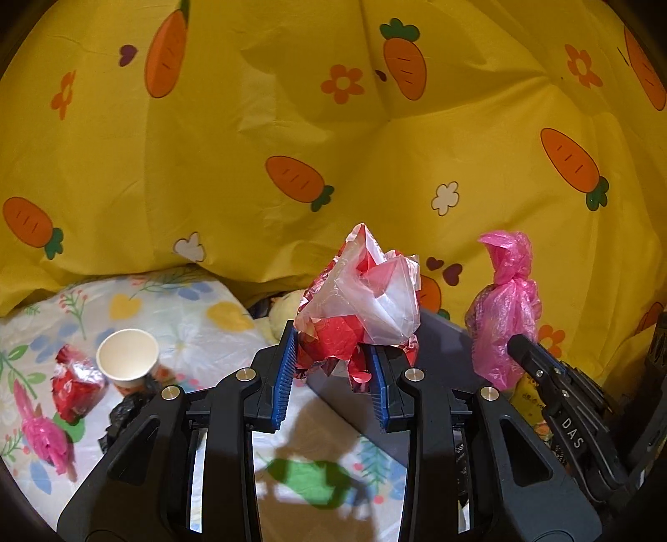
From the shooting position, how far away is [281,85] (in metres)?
0.374

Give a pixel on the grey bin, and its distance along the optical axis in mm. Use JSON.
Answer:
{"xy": [441, 346], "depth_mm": 385}

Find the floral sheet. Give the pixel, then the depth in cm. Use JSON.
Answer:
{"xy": [187, 308], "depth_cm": 34.0}

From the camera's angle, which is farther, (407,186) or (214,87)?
(407,186)

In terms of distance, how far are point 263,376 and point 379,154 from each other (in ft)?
1.769

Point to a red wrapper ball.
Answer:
(77, 383)

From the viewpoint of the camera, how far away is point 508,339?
0.148 m

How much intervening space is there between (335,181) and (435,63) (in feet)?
1.066

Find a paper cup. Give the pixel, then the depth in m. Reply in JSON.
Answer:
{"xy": [126, 356], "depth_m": 0.180}

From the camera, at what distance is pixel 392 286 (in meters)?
0.098

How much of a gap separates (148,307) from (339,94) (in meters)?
0.498

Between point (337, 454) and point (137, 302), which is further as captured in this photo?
point (137, 302)

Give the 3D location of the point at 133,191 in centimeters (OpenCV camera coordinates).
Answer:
(-26.4, -9.9, 25.4)

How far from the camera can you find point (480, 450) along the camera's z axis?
46mm

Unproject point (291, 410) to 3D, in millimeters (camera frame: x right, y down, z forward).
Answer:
(-45, 165, 255)

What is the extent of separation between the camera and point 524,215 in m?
0.341

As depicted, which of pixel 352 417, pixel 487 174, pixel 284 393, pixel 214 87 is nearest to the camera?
pixel 284 393

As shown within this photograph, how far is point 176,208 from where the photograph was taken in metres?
0.317

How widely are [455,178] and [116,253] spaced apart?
2.014 feet

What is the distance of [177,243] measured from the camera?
335mm

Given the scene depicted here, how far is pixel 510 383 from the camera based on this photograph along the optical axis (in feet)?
0.460

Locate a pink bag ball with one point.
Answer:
[42,434]
